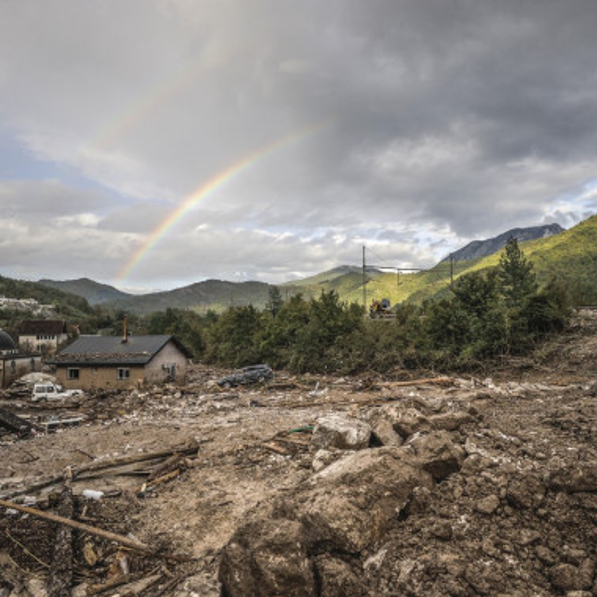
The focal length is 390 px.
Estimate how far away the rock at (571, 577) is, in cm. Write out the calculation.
Endpoints: (549, 575), (593, 575)
Physical span ≈ 38.2 cm
Span in the image = 593 − 549 = 44 px
Depth = focal length × physical span / span in the image = 390 × 38.2 / 44 = 338.6 cm
